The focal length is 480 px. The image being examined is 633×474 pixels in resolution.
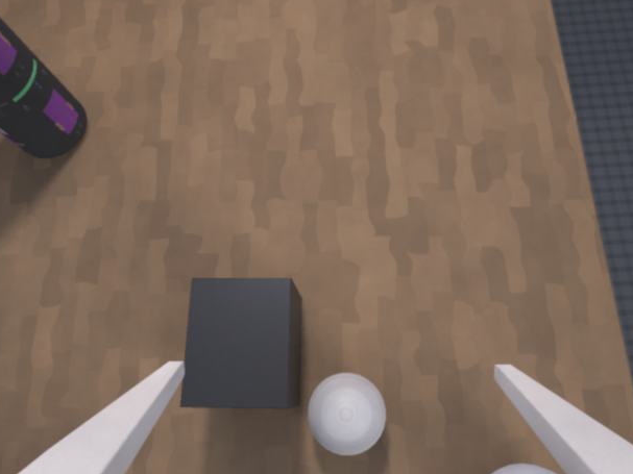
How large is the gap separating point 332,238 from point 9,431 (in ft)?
0.762

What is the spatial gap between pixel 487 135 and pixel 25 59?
297mm

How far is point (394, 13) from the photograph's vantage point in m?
0.373

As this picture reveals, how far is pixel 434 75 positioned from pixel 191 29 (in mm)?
192

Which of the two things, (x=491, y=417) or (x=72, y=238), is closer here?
(x=491, y=417)

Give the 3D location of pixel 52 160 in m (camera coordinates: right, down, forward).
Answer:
(-0.192, -0.055, 0.354)

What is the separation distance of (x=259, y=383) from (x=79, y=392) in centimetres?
13.6

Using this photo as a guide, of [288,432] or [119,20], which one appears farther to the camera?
[119,20]

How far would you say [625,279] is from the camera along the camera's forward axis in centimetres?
114.3

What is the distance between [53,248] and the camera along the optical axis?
13.08 inches

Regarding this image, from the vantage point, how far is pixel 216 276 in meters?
0.318

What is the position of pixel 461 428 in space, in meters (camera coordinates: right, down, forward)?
(0.084, 0.111, 0.279)

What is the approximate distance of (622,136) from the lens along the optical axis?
4.124 feet

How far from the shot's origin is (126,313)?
1.032 feet

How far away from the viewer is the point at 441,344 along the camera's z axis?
11.58 inches

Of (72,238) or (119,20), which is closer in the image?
(72,238)

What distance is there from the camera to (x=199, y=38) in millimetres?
379
